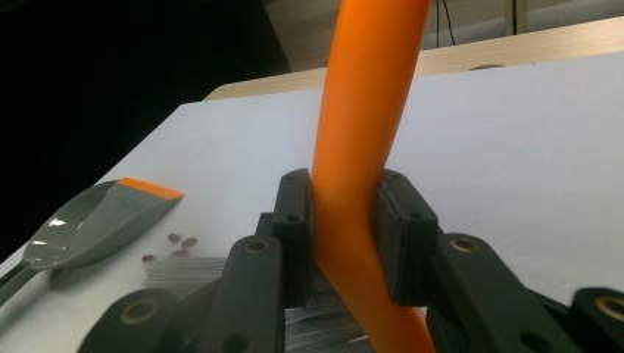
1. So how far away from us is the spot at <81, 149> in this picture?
I'd estimate 1042 mm.
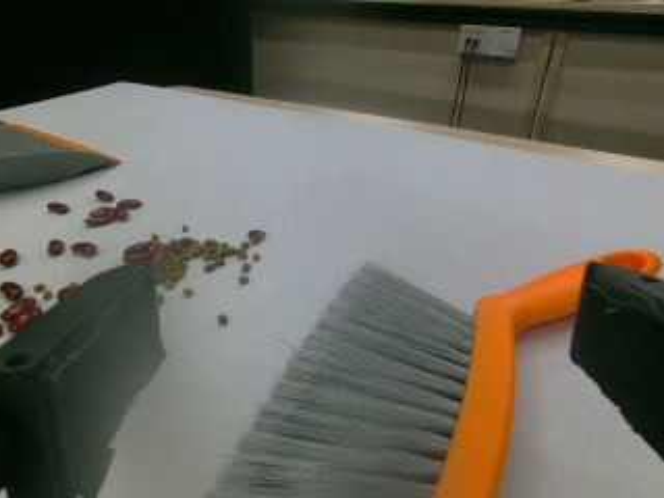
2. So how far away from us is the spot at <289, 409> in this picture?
I'd estimate 164 mm.
